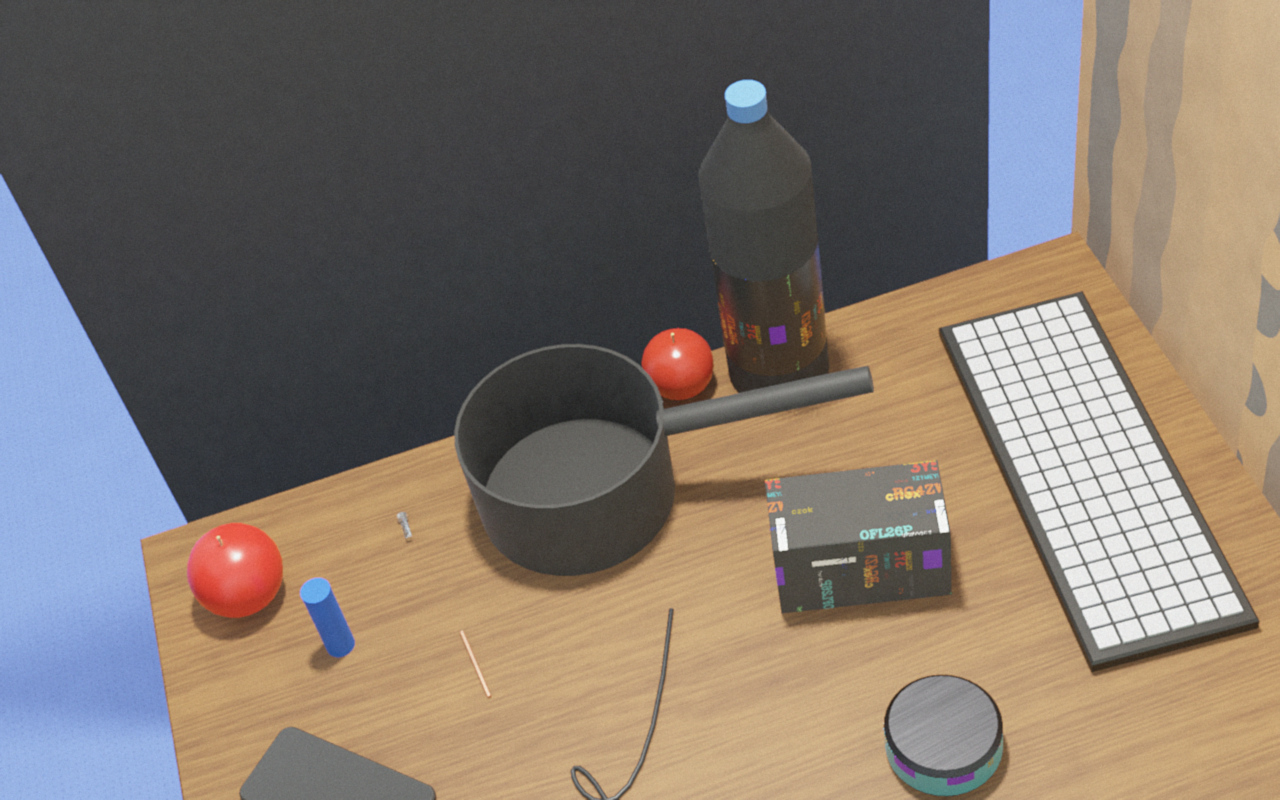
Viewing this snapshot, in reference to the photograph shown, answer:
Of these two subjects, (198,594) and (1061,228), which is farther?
(1061,228)

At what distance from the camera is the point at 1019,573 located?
4.772 feet

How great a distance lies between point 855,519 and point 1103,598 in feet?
0.65

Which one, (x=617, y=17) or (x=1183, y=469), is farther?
(x=617, y=17)

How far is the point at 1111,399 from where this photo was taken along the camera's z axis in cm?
153.2

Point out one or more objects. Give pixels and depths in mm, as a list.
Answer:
- box (860, 536): 1394 mm
- can (943, 735): 1333 mm

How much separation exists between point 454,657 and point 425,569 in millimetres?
93

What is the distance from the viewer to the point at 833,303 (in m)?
2.01

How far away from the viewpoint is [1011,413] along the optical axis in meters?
1.54

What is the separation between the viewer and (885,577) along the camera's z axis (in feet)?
4.69

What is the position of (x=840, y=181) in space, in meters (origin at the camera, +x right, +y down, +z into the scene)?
(0.202, -0.220, 1.881)

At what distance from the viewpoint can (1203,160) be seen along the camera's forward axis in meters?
1.38

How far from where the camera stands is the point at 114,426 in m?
2.64

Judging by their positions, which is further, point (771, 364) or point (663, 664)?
point (771, 364)

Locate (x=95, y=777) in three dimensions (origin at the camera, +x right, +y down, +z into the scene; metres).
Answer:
(-0.661, 0.459, 2.267)

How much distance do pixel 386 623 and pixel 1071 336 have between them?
0.62 meters

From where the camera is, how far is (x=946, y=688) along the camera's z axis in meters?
1.36

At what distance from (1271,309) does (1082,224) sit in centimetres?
33.3
